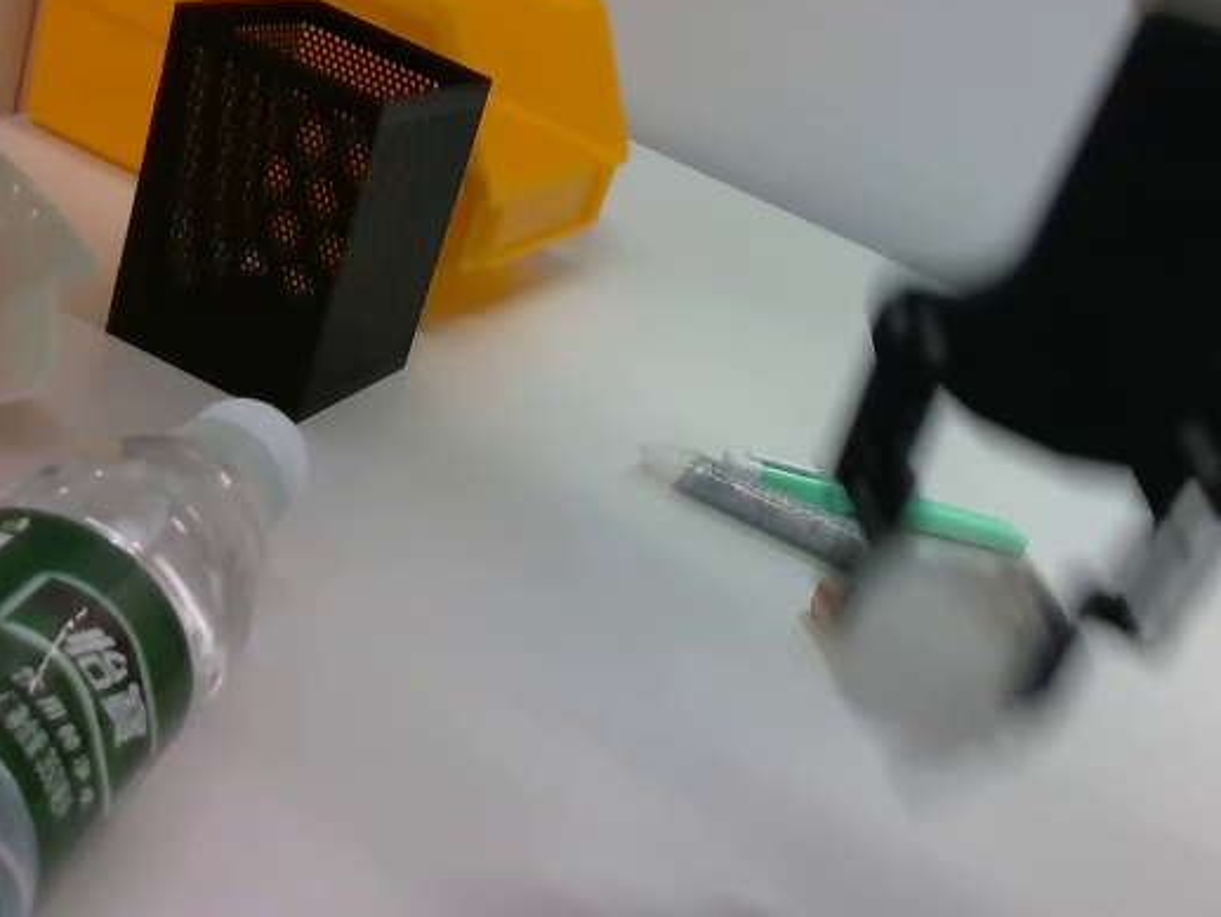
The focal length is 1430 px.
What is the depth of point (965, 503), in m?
0.583
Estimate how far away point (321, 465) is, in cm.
43.4
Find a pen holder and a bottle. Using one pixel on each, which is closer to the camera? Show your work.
Pen holder: at (312, 137), depth ≈ 41.7 cm
Bottle: at (107, 576), depth ≈ 25.8 cm
Depths: 25.8 < 41.7
Closer to the camera: bottle
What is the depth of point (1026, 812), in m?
0.402
